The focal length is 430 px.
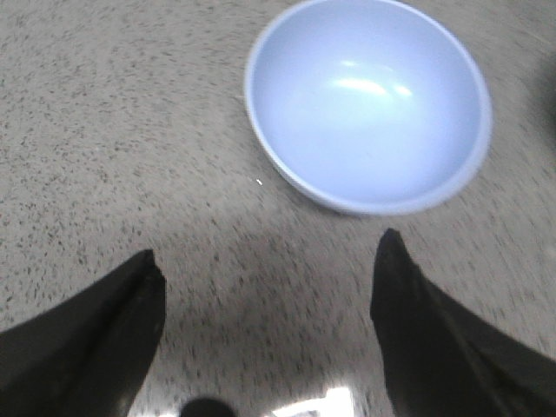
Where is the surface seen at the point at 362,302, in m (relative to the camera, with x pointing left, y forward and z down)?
(-0.049, 0.251, 0.065)

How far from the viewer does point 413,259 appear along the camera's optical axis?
0.263 meters

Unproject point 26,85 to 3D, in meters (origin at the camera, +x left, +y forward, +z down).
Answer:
(0.165, 0.283, -0.069)

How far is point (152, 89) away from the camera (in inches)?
11.40

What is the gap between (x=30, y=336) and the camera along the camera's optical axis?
69mm

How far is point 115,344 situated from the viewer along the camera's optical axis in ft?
0.275

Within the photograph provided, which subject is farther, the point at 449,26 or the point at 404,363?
the point at 449,26

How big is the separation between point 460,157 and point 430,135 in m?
0.036

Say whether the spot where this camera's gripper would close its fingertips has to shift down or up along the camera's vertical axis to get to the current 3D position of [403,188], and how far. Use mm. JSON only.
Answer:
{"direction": "up", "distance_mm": 34}

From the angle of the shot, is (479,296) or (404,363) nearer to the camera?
(404,363)

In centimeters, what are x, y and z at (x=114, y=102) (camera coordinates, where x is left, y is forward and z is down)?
(10.8, 28.4, -5.9)

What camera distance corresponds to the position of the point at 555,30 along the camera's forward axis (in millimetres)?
333

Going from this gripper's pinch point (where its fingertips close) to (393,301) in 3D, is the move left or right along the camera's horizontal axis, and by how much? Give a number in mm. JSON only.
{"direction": "right", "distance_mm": 29}

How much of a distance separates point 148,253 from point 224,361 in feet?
0.477

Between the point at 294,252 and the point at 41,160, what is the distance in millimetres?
165

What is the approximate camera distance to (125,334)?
89 mm

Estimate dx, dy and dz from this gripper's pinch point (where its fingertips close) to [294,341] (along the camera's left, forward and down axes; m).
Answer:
(-0.010, 0.124, 0.051)

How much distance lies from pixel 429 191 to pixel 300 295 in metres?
0.094

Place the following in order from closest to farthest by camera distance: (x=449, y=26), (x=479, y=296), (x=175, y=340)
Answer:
(x=175, y=340) → (x=479, y=296) → (x=449, y=26)

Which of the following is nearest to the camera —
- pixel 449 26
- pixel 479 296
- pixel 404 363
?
pixel 404 363

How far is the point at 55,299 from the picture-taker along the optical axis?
9.40 inches

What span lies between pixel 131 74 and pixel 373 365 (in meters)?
0.239

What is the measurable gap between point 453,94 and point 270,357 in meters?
0.185

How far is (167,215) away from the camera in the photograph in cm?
26.0

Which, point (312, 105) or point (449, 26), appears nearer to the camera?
point (312, 105)

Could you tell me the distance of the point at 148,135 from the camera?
0.277 meters

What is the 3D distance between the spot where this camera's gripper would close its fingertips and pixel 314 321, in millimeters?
137
